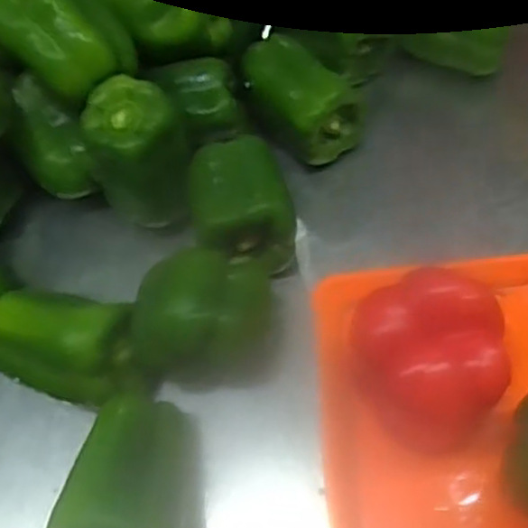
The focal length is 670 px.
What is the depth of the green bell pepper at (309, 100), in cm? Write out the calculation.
Opposite edges: (247, 48), (355, 147)
Real span ≈ 13.2 cm
Apparent span = √((355 - 247)² + (147 - 48)²) = 147 px
Distance from the camera = focal length · real span / apparent span = 670 · 13.2 / 147 = 60.2 cm
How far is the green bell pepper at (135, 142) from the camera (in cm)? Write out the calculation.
Opposite edges: (112, 76), (166, 226)
Real span ≈ 12.9 cm
Apparent span = √((166 - 112)² + (226 - 76)²) = 159 px
Distance from the camera = focal length · real span / apparent span = 670 · 12.9 / 159 = 54.4 cm
